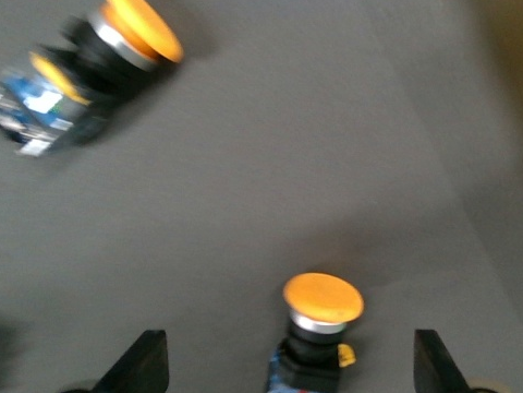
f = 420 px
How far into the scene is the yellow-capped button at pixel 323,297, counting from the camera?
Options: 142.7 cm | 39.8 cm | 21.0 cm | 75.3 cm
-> 21.0 cm
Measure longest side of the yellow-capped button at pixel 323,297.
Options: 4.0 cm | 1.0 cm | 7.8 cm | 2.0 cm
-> 4.0 cm
